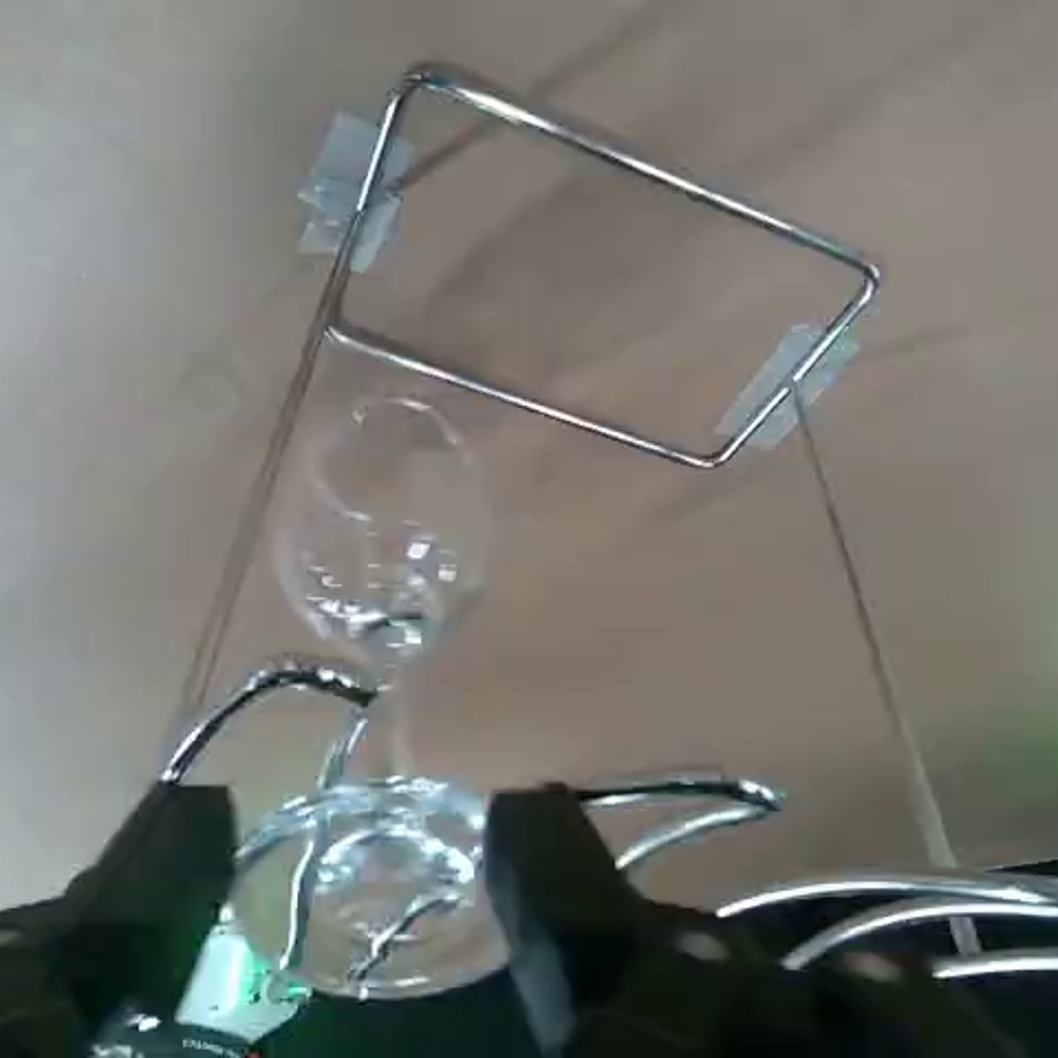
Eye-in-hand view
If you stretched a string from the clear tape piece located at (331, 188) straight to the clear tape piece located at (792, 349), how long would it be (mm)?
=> 199 mm
